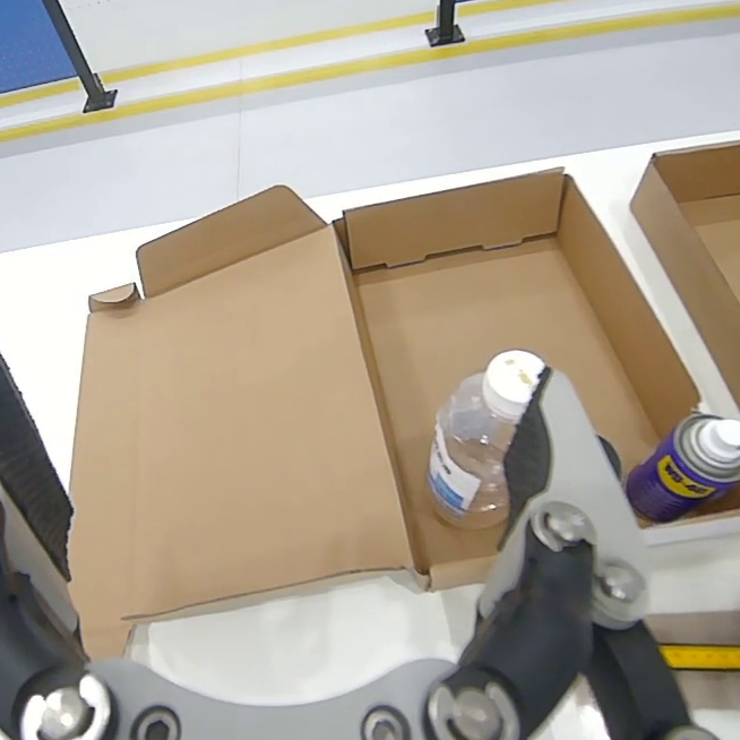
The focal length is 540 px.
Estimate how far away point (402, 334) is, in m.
0.499
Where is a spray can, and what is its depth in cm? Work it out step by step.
Location: (691, 465)
Endpoints: (665, 437), (714, 499)
Span in pixels = √((714 - 665)² + (499 - 437)²) = 79 px
True span ≈ 4.5 cm
Depth = focal length · true span / span in pixels = 540 · 4.5 / 79 = 30.8 cm
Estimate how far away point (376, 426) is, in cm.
38.7
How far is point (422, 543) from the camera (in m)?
0.402
